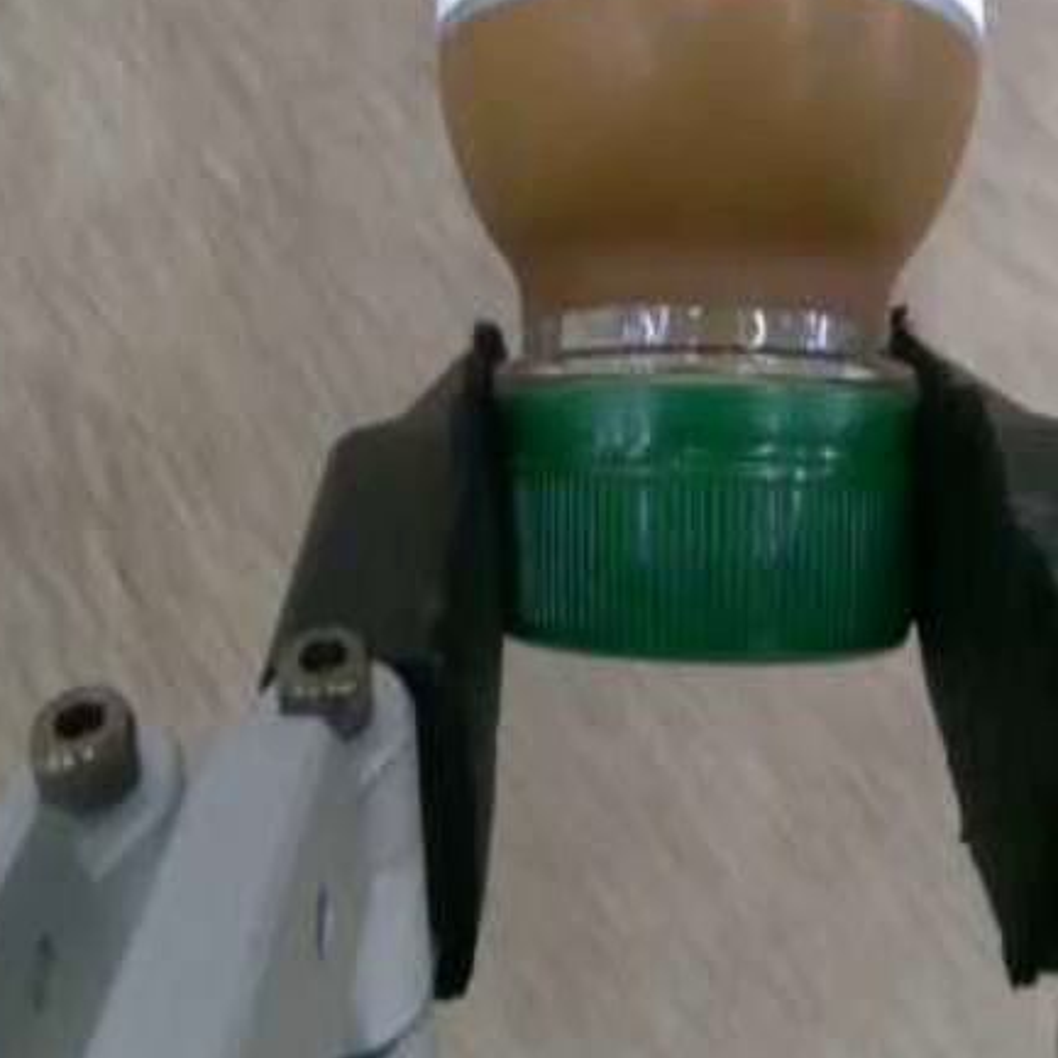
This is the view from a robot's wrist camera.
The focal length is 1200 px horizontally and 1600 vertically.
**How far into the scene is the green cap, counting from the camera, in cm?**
The depth of the green cap is 10.9 centimetres.

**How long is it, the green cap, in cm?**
Measured along its longest side, the green cap is about 3.9 centimetres.

